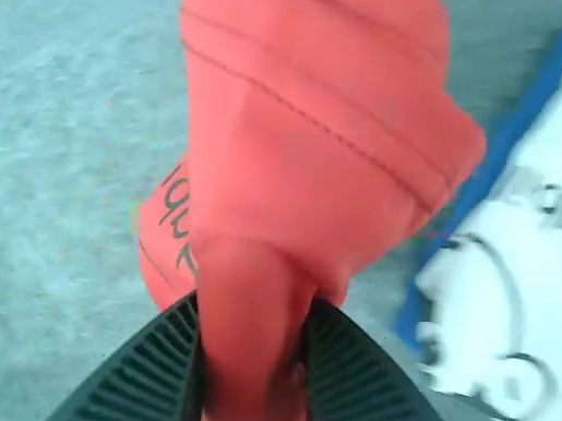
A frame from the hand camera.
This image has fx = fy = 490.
[request] Next: depth of the spot at pixel (102,15) minus depth of the spot at pixel (560,80). Use m. Just the number.
[reply] 0.08
[request] Next: depth of the spot at pixel (1,170) minus depth of the spot at pixel (513,399). Use m. Just the number.
[reply] 0.11
[request] Next: depth of the spot at pixel (534,110) minus depth of the spot at pixel (266,178). Use m. Just the number.
[reply] 0.11
[request] At what distance from the camera does the spot at pixel (122,303) appear (m)? Just the number.
[reply] 0.30
[request] The spot at pixel (1,170) and the spot at pixel (102,15): distance (m)? Just the number.
[reply] 0.11
